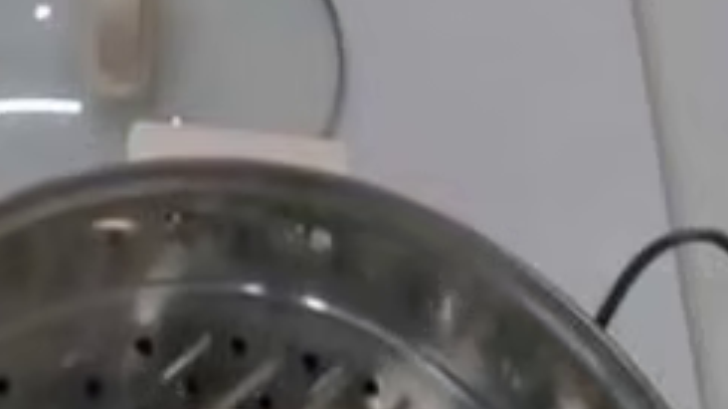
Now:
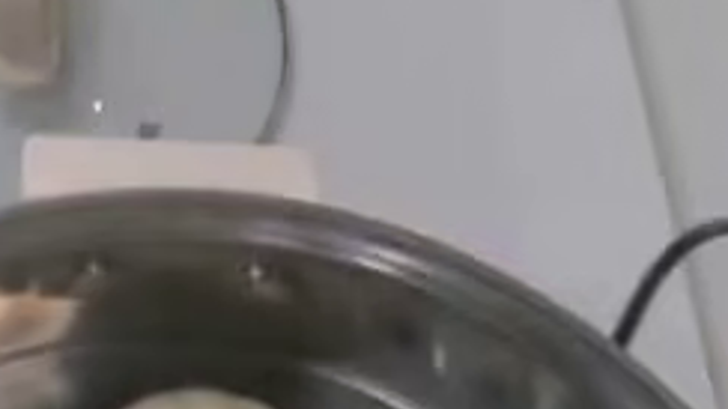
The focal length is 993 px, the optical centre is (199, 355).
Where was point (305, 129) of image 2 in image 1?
[351, 134]
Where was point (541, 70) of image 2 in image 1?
[562, 105]
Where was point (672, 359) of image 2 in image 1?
[660, 356]
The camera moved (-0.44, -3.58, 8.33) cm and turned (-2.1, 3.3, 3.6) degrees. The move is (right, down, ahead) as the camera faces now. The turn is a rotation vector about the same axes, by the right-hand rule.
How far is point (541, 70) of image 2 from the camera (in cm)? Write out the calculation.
In image 1: (562, 105)
Lens distortion: small
Without the rotation = (562, 105) rotated by (2.1, -3.3, -3.6) degrees = (485, 51)
Shift in x = 485 - 541 = -56 px
Pixels from centre = 485 - 199 = 286 px
Depth = (focal length * move right - pixels from centre * move ahead) / shift = (993 * (-0.44) - 286 * 8.33) / (-56) = (-436.92 - 2382.38) / (-56) = -2819.3 / (-56) = 50.3 cm
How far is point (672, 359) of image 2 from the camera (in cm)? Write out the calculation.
In image 1: (660, 356)
Lens distortion: small
Without the rotation = (660, 356) rotated by (2.1, -3.3, -3.6) degrees = (591, 294)
Shift in x = 591 - 672 = -81 px
Pixels from centre = 591 - 199 = 392 px
Depth = (focal length * move right - pixels from centre * move ahead) / shift = (993 * (-0.44) - 392 * 8.33) / (-81) = (-436.92 - 3265.36) / (-81) = -3702.28 / (-81) = 45.7 cm
